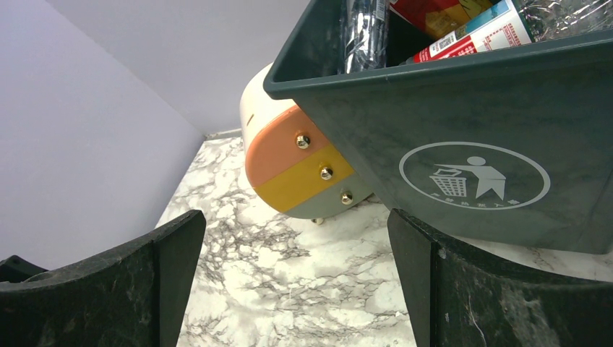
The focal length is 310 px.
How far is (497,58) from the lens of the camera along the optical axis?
0.557 ft

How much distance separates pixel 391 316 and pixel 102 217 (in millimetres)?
772

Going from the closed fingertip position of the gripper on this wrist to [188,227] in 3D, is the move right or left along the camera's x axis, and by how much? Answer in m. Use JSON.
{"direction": "left", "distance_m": 0.042}

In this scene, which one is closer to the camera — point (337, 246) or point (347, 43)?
point (347, 43)

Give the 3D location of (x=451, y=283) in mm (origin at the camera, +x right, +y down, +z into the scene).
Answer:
(39, 30, 86)

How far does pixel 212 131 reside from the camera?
1057mm

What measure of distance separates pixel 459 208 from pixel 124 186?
0.862 m

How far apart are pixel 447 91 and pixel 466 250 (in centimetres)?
14.9

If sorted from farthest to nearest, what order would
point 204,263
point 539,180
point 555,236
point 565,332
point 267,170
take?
point 204,263
point 267,170
point 555,236
point 539,180
point 565,332

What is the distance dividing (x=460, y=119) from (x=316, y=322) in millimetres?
402

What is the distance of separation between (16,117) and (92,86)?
182 millimetres

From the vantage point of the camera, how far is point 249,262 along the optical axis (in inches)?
25.45

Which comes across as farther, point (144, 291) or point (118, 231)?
point (118, 231)

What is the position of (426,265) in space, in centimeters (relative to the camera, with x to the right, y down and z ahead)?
(3.9, 3.0, 10.3)

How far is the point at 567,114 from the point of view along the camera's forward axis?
194mm

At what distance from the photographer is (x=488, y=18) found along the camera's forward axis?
254mm

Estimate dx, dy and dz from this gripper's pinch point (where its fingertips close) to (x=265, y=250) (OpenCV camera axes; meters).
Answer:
(-0.081, 0.134, 0.491)

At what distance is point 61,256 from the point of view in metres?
0.751

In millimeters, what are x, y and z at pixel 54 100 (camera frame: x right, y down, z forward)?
(-617, -182, 751)

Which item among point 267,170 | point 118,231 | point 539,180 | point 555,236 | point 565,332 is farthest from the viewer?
point 118,231

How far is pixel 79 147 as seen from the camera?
0.788m

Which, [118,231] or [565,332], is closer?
[565,332]

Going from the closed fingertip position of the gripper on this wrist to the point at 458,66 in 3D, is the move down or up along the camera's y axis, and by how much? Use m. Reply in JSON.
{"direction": "up", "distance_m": 0.082}

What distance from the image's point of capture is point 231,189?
817mm

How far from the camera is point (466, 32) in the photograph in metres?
0.266

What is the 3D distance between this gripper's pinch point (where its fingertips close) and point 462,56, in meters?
0.137

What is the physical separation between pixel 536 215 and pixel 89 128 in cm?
95.8
